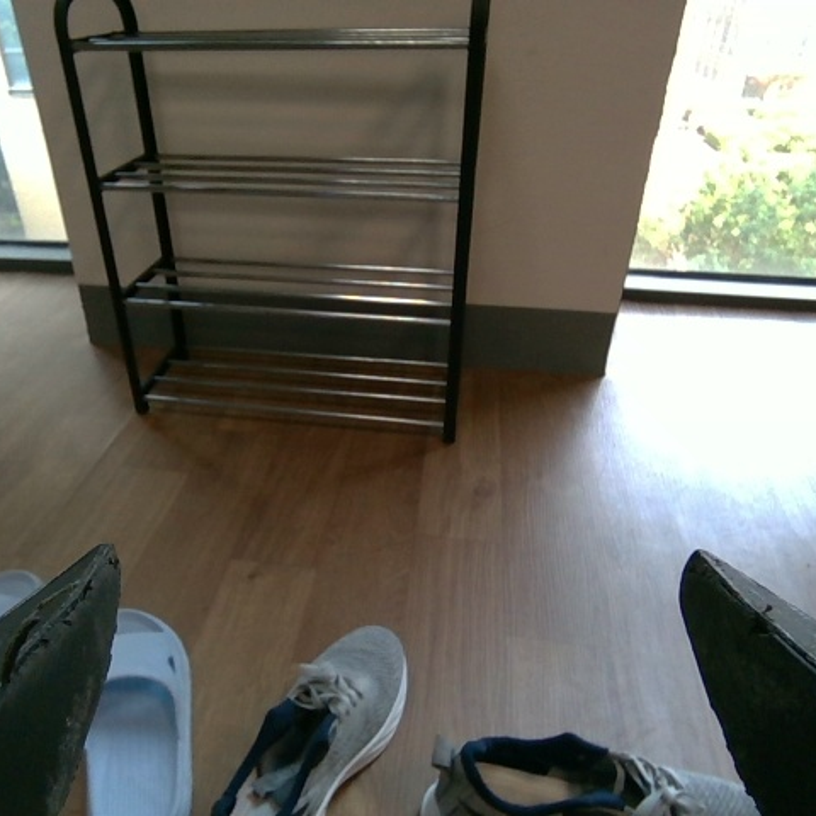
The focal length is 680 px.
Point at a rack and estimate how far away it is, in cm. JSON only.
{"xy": [388, 390], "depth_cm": 111.5}
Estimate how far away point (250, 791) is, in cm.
51.2
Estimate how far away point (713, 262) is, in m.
1.422
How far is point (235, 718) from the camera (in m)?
0.628
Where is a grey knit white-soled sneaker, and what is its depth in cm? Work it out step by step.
Location: (339, 714)
Edges: (277, 705), (362, 767)
Span in pixels = sqrt((362 - 277)^2 + (767 - 705)^2) = 105 px
Actual span: about 8.4 cm
Depth = focal length * actual span / span in pixels = 680 * 8.4 / 105 = 54.4 cm
